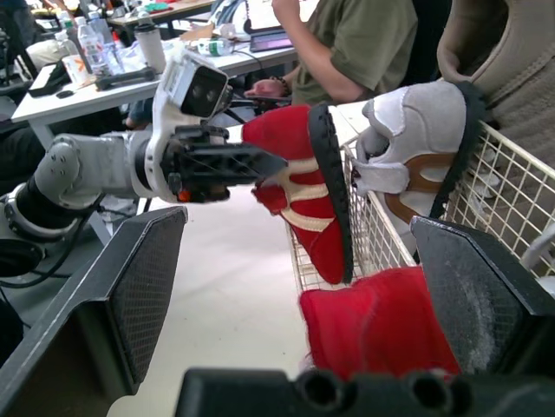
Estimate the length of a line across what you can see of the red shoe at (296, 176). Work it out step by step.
Actual span ~ 13.7 cm
Opposite edges: (283, 107), (315, 266)
Span in pixels = sqrt((315 - 283)**2 + (266 - 107)**2) = 162 px
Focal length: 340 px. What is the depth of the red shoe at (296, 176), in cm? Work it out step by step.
Depth = focal length * actual span / span in pixels = 340 * 13.7 / 162 = 28.8 cm
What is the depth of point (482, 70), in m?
0.21
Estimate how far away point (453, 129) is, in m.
0.22
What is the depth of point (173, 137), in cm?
27.0
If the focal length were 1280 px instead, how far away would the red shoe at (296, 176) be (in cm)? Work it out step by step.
Depth = focal length * actual span / span in pixels = 1280 * 13.7 / 162 = 108.2 cm
